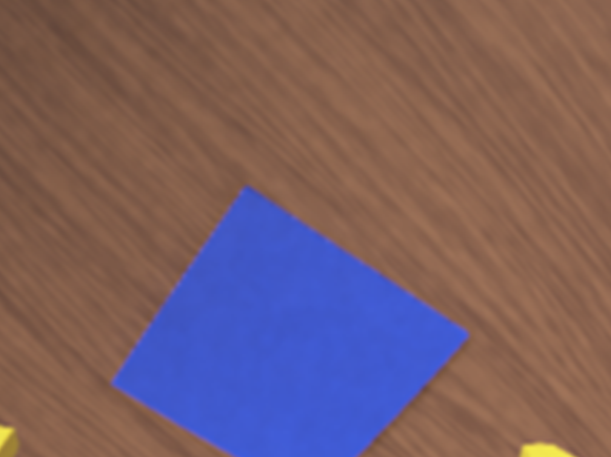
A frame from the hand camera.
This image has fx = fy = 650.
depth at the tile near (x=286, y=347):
16.8 cm
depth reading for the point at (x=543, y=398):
17.5 cm
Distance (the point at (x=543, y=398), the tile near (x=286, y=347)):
7.7 cm
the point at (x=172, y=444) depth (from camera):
18.3 cm
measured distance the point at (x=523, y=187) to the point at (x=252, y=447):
10.4 cm
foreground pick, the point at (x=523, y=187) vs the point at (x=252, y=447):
The point at (x=523, y=187)
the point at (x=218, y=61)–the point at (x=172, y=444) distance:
11.1 cm
